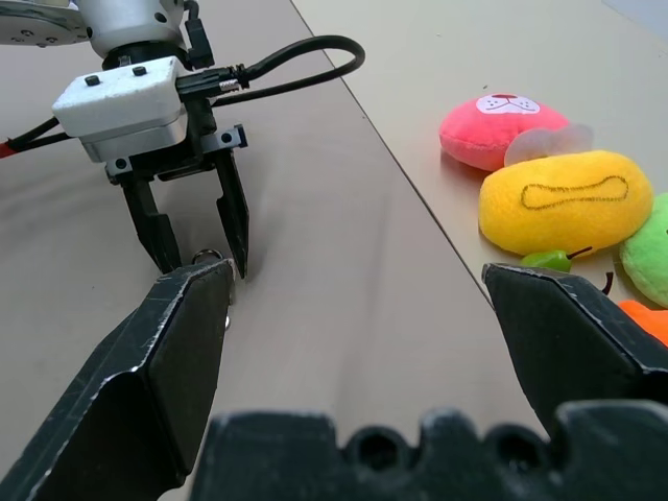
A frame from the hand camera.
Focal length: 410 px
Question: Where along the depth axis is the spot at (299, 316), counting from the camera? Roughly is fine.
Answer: Roughly 23cm

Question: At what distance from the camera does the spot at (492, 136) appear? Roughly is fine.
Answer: Roughly 27cm

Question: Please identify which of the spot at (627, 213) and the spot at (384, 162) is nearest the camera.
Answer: The spot at (627, 213)

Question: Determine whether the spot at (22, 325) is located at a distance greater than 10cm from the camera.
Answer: Yes

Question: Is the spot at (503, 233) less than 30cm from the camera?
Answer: Yes

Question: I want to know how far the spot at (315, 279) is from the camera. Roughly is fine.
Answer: Roughly 25cm

